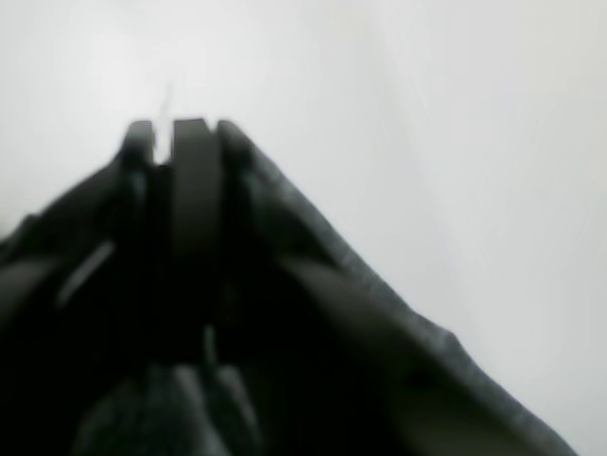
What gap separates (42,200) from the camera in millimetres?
136

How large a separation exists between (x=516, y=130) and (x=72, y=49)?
194 mm

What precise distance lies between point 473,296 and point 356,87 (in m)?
0.092

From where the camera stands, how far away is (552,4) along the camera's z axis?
297mm

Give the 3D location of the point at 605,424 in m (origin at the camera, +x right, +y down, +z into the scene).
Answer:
(0.126, 0.084, 0.290)

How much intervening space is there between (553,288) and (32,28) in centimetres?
23.2

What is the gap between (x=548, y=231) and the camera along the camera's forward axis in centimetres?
27.7

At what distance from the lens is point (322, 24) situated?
20.4 centimetres

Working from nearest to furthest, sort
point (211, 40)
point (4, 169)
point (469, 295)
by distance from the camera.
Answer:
point (4, 169), point (211, 40), point (469, 295)

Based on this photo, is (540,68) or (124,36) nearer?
(124,36)

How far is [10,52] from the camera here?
0.438ft

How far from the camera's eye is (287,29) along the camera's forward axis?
0.634 feet

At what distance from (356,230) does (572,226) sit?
12.9 cm

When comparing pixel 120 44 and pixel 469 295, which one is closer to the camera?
pixel 120 44

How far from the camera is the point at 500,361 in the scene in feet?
0.814

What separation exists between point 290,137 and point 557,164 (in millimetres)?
148

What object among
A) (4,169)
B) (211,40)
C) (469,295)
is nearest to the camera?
(4,169)

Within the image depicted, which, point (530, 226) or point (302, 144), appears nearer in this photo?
point (302, 144)

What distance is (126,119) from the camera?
0.503 feet

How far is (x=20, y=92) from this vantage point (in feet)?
0.442

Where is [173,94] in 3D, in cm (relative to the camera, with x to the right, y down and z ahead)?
(-3.8, -3.9, 16.3)

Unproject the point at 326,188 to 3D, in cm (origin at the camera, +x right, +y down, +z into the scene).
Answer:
(0.6, -1.3, 19.8)

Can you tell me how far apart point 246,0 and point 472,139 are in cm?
11.2
